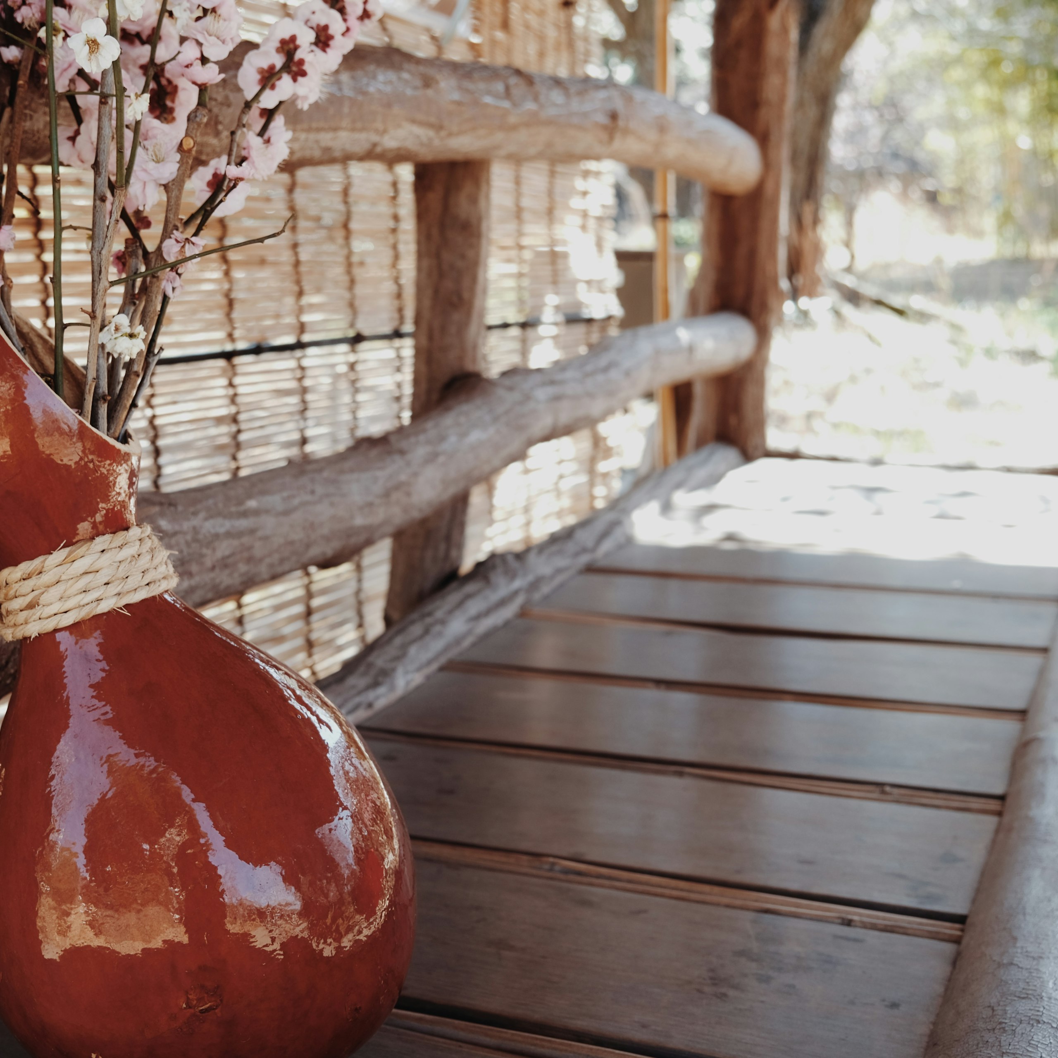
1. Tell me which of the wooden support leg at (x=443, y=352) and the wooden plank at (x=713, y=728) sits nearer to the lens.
The wooden plank, it seems.
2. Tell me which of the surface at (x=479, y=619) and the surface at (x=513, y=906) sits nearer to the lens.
The surface at (x=513, y=906), it seems.
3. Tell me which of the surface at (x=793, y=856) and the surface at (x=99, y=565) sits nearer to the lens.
The surface at (x=99, y=565), it seems.
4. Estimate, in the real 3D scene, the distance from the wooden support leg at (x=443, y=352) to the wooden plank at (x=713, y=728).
About 16.6 inches.
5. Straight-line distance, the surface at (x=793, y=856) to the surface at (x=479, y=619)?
It's about 16.8 inches.
